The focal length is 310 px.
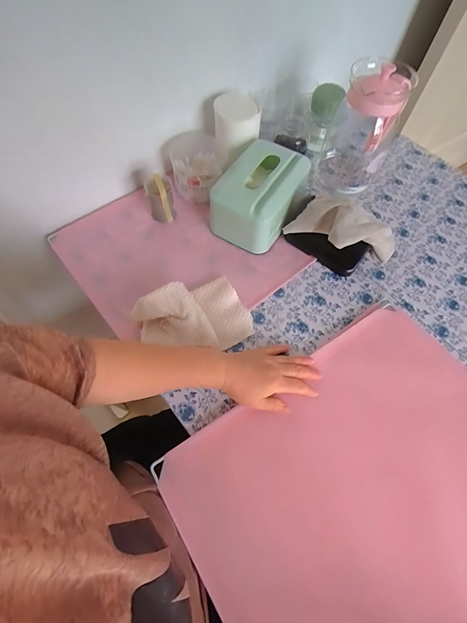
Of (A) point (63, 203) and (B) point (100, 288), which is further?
(B) point (100, 288)

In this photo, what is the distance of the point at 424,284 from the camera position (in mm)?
548

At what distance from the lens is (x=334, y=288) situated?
535mm

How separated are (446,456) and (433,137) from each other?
3.816 ft

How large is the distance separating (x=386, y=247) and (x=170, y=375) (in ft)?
1.280

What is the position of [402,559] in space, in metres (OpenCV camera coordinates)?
(0.218, 0.320, 0.399)

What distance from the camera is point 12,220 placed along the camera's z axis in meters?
0.449

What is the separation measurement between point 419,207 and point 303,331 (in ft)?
1.300

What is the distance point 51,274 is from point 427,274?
0.701 metres

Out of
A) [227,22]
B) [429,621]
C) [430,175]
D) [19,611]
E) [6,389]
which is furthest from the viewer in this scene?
[430,175]

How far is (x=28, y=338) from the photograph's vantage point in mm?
281

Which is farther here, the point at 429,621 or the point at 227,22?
the point at 227,22

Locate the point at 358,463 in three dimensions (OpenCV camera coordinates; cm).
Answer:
(19.3, 23.3, 47.4)

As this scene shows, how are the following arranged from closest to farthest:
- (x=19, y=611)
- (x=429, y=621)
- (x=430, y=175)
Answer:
(x=19, y=611) < (x=429, y=621) < (x=430, y=175)

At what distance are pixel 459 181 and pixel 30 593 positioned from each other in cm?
91.2

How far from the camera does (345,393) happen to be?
1.624 feet

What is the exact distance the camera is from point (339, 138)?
2.291ft

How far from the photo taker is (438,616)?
35.1cm

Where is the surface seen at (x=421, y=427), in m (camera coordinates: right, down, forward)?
(0.283, 0.175, 0.465)

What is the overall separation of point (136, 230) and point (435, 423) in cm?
58.9

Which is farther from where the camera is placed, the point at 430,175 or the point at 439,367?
the point at 430,175

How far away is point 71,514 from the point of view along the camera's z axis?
0.685 ft

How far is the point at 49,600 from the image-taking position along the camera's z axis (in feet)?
0.559
